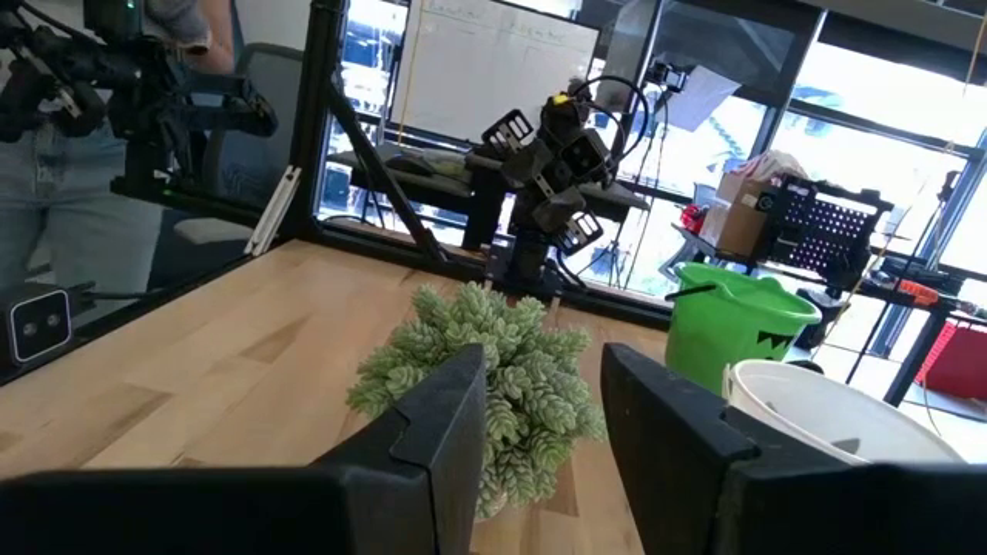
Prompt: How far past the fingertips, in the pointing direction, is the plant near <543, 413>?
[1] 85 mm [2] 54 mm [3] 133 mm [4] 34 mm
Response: [3]

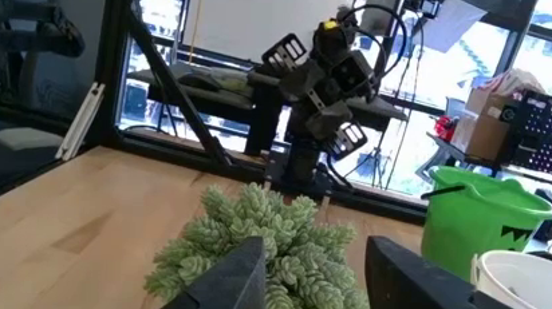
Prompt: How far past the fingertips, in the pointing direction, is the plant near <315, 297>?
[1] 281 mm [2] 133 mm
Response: [2]

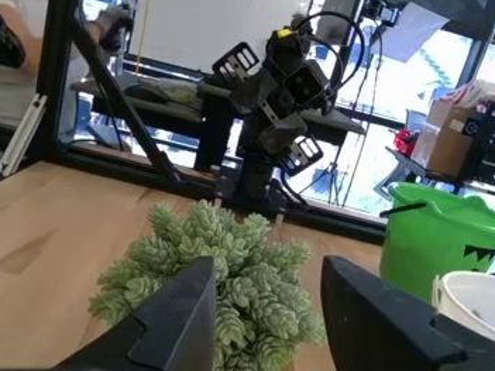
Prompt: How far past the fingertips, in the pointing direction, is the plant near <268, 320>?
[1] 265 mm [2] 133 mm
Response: [2]

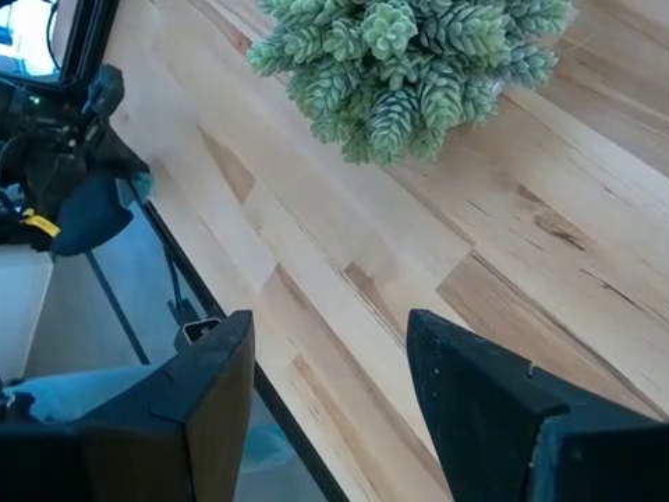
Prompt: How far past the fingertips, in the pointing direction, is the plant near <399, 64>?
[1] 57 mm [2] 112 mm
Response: [2]

